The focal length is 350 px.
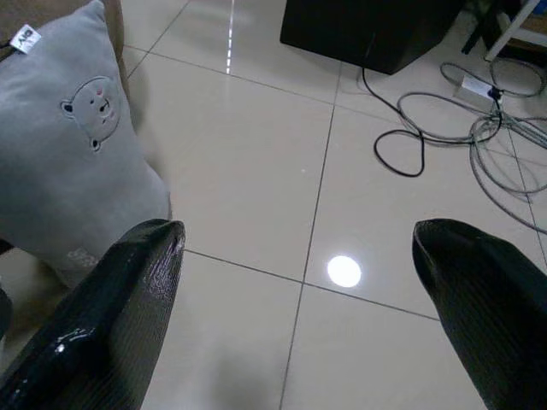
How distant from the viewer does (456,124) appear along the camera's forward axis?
97.2 cm

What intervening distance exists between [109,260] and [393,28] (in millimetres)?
1059

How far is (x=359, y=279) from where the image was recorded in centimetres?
67.6

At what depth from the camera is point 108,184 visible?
440 millimetres

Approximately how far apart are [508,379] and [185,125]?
2.699ft

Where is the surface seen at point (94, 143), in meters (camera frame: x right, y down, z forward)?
(-0.202, -0.069, 0.392)

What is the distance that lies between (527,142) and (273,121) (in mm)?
726

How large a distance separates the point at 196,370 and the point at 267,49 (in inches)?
34.37

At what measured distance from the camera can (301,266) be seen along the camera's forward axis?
672 millimetres

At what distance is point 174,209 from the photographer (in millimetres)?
692

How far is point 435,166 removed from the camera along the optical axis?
86.9cm

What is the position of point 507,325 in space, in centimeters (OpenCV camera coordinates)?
(4.4, 2.3, 6.5)

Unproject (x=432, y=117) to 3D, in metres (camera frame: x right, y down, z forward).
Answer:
(0.447, -0.243, 0.972)

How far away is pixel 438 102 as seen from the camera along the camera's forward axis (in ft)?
3.325

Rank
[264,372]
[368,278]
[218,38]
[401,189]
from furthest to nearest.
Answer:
[218,38], [401,189], [368,278], [264,372]

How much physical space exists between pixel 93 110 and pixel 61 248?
0.608 feet

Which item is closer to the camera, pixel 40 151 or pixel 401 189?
pixel 40 151

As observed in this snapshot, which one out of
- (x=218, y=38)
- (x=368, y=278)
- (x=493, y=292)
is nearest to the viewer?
(x=493, y=292)

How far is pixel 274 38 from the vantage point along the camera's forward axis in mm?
1068

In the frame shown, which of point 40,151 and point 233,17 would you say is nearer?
point 40,151

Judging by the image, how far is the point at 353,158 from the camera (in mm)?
843

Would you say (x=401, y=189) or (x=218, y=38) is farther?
(x=218, y=38)

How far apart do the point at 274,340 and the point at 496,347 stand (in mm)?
560
